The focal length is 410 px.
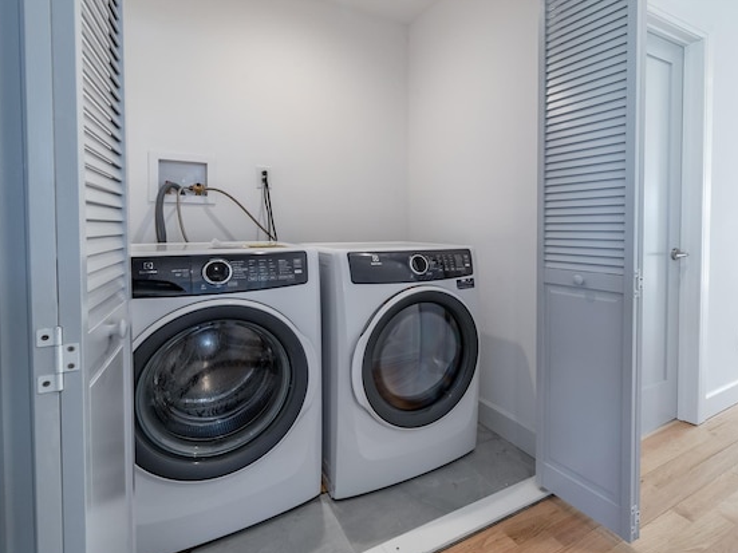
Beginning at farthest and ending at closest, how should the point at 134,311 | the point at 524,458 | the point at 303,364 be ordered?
the point at 524,458
the point at 303,364
the point at 134,311

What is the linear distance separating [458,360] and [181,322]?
42.9 inches

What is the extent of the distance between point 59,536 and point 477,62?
7.63 feet

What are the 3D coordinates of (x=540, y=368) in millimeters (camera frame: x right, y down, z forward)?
(652, 350, 1526)

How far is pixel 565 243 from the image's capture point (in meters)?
1.42

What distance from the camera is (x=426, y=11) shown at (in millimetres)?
2427

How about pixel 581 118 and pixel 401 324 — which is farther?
pixel 401 324

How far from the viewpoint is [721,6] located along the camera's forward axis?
2.03 meters

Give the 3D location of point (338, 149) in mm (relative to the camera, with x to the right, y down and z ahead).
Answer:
(-179, -750, 2406)

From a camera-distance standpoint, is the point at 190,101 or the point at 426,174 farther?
the point at 426,174

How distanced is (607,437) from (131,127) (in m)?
2.29

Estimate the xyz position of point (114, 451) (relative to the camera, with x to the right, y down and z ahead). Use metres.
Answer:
(-0.52, 0.36, 0.85)

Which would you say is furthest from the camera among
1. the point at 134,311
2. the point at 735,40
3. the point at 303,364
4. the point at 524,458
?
the point at 735,40

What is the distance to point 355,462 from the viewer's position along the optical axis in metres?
1.52

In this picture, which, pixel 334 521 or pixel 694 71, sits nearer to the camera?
pixel 334 521

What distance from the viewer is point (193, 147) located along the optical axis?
2.03 meters

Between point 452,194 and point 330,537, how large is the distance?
1730mm

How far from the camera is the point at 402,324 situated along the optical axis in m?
1.61

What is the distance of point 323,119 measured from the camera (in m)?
2.35

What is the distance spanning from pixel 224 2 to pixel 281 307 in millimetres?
1682

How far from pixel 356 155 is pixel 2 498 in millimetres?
2192

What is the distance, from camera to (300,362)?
1.39 meters

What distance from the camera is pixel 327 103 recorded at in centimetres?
236
